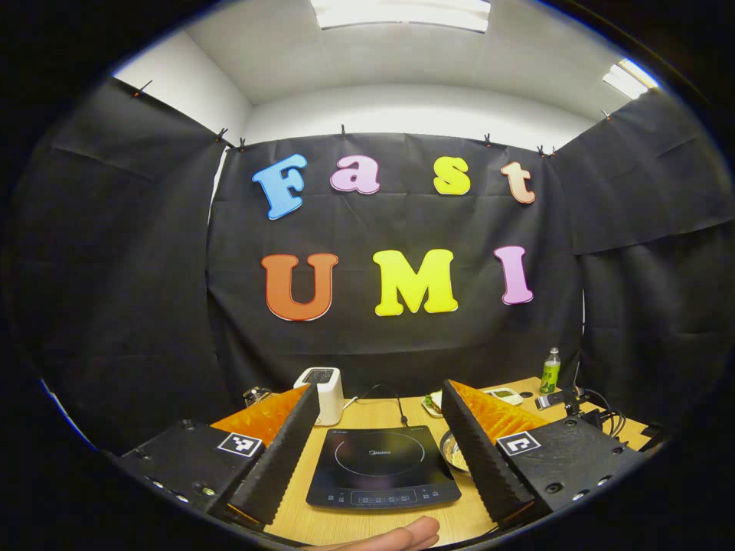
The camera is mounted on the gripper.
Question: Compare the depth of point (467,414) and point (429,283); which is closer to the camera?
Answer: Point (467,414)

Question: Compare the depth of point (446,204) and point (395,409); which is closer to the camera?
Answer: Point (395,409)

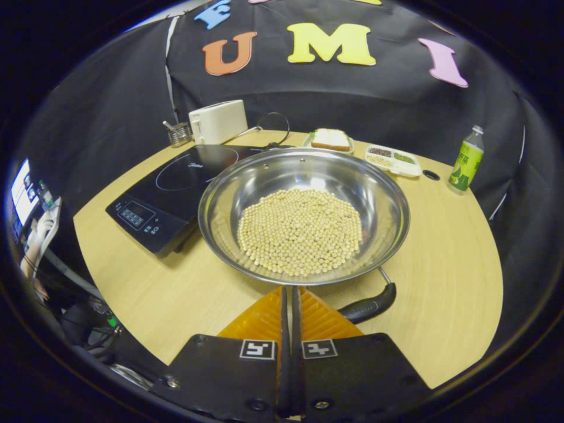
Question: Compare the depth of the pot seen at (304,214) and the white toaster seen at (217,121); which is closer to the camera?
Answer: The pot

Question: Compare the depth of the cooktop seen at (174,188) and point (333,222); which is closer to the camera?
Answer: Point (333,222)

